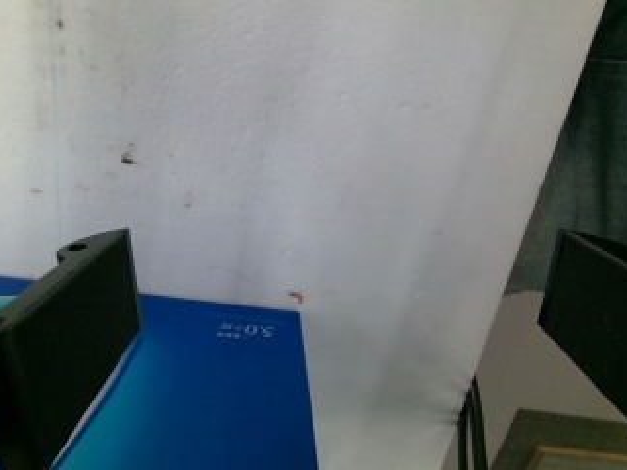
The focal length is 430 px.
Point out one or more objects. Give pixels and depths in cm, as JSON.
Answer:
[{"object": "blue box", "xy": [189, 390], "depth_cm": 19.8}]

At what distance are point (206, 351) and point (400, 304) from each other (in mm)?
139

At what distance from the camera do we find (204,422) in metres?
0.18

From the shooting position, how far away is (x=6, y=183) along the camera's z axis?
24.0 cm

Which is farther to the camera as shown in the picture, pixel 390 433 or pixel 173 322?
pixel 390 433

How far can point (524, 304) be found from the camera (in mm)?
1087

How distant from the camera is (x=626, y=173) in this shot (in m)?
0.35

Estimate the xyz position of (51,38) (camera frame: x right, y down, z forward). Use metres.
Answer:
(-0.138, -0.104, 0.218)

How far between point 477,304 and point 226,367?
0.605 feet

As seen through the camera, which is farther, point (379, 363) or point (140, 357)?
point (379, 363)

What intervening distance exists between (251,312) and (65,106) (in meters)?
0.16

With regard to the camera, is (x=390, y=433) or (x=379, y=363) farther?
(x=390, y=433)

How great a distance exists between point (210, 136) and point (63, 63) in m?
0.09

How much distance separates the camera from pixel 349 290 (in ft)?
0.95

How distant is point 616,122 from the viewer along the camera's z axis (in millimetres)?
349

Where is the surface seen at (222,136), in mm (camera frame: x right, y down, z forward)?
(-53, -57, 245)

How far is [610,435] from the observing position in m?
1.30

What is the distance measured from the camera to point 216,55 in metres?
0.23
